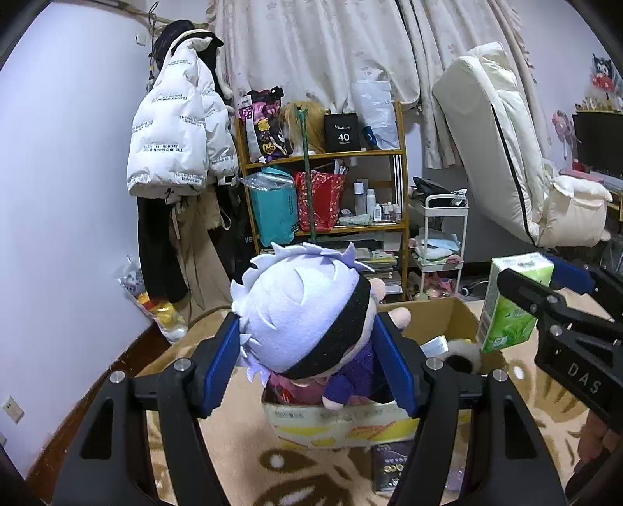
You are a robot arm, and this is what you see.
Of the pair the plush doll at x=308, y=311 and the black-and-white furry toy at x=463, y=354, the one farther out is the black-and-white furry toy.
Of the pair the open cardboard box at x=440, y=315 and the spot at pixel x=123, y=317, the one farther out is the spot at pixel x=123, y=317.
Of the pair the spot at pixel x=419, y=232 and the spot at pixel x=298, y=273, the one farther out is the spot at pixel x=419, y=232.
